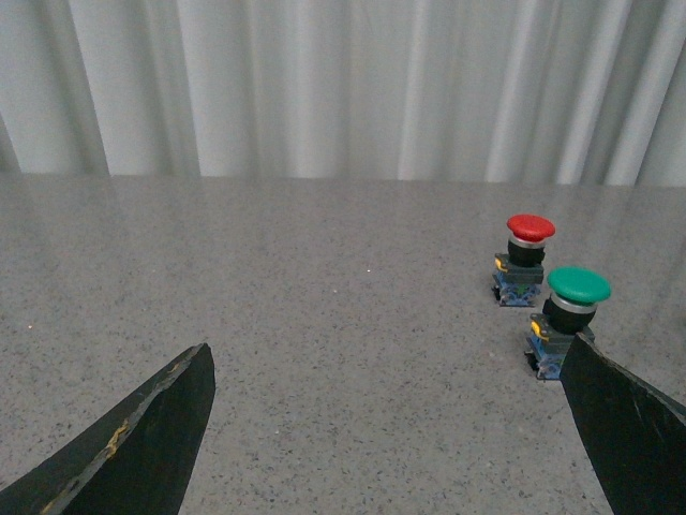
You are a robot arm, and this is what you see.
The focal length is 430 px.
<question>If you want to line up with the green button at <577, 284>, is it a left or a right move?
(a) left
(b) right</question>
<answer>b</answer>
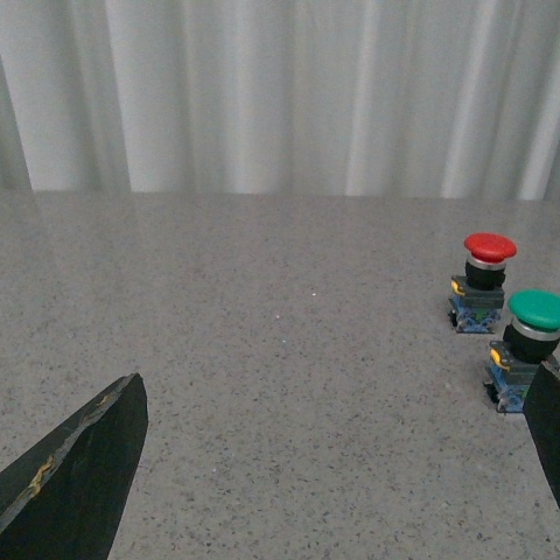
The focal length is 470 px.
<question>If you want to line up with the green button at <541, 309>, is it a left or a right move?
(a) left
(b) right</question>
<answer>b</answer>
